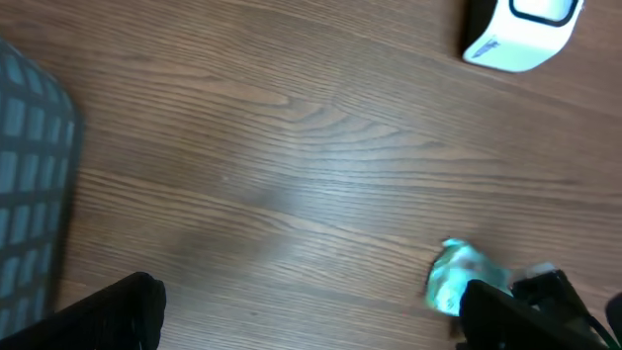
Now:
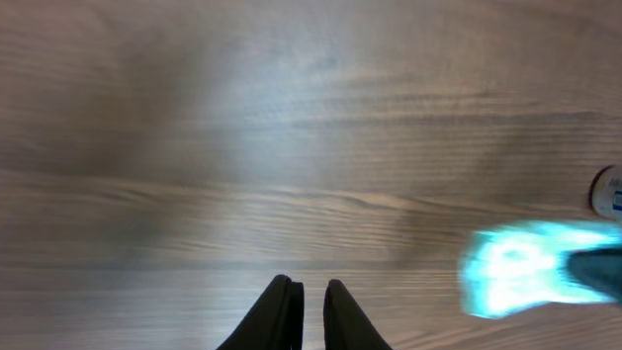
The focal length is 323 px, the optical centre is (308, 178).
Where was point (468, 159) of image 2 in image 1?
[552, 236]
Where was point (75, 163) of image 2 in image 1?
[248, 193]
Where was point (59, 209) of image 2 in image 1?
[229, 226]
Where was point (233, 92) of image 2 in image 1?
[366, 156]
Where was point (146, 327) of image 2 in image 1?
[267, 339]
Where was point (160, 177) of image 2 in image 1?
[303, 213]
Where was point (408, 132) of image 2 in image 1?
[499, 205]
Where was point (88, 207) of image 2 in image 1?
[249, 228]
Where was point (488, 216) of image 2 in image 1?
hidden
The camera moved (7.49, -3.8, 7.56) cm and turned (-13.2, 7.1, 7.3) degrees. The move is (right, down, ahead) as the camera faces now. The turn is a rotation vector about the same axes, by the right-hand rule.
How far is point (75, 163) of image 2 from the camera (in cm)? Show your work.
In image 1: (248, 193)
Lens distortion: small
Without the rotation = (248, 193) rotated by (13.2, -7.1, -7.3) degrees = (202, 128)
Parallax in x = 202 - 75 = 127 px
Pixels from centre = 202 - 308 = -106 px
Depth = (focal length * move right - pixels from centre * move ahead) / parallax = (323 * 7.49 - (-106) * 7.56) / 127 = (2419.27 - (-801.36)) / 127 = 3220.63 / 127 = 25.4 cm
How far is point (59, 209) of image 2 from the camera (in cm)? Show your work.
In image 1: (229, 226)
Lens distortion: small
Without the rotation = (229, 226) rotated by (13.2, -7.1, -7.3) degrees = (188, 164)
Parallax in x = 188 - 59 = 129 px
Pixels from centre = 188 - 308 = -120 px
Depth = (focal length * move right - pixels from centre * move ahead) / parallax = (323 * 7.49 - (-120) * 7.56) / 129 = (2419.27 - (-907.2)) / 129 = 3326.47 / 129 = 25.8 cm
